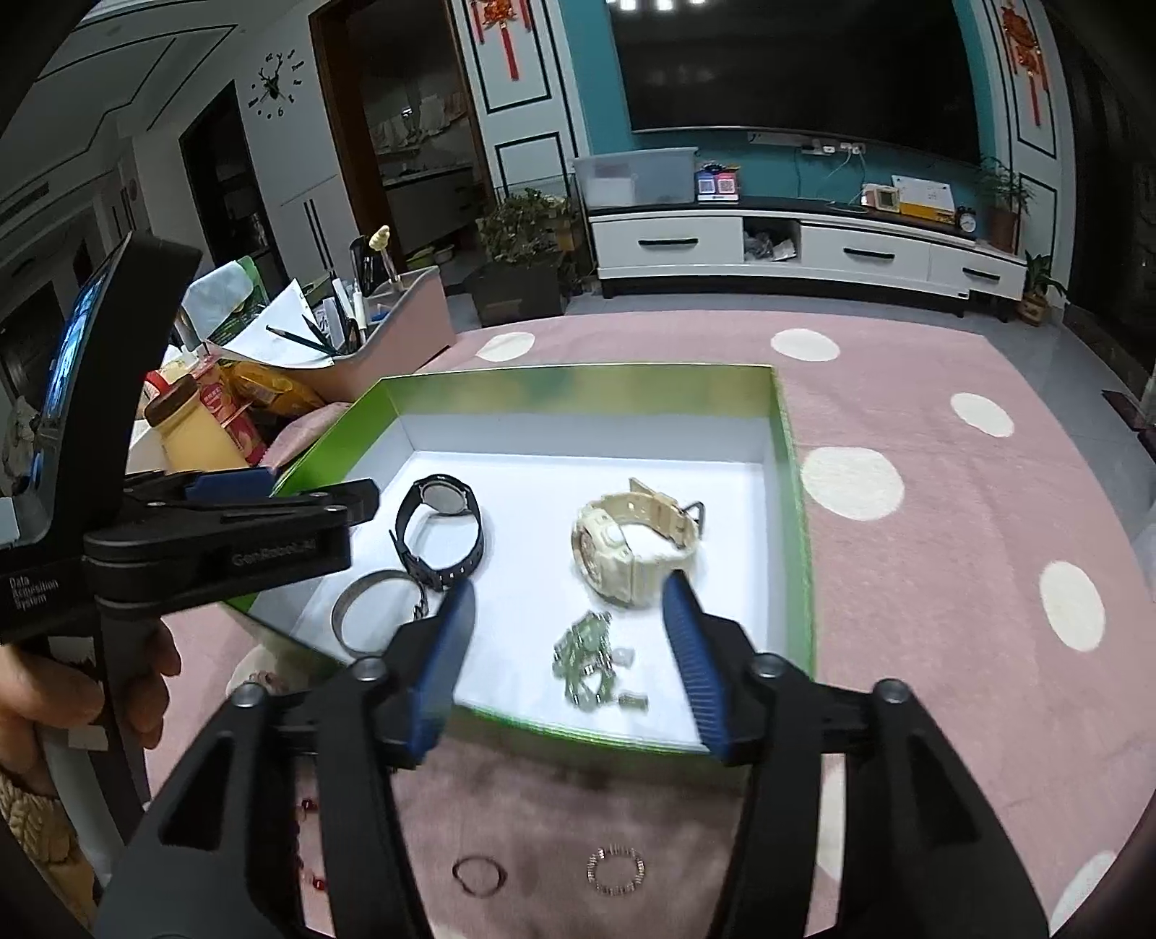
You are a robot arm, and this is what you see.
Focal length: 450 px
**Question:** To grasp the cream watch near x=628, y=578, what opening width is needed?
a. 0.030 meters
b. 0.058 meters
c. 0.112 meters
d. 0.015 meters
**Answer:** b

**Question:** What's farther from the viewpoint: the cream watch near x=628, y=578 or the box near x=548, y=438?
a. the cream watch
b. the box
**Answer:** b

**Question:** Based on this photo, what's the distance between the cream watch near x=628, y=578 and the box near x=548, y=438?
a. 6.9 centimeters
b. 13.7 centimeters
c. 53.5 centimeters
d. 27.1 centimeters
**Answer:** b

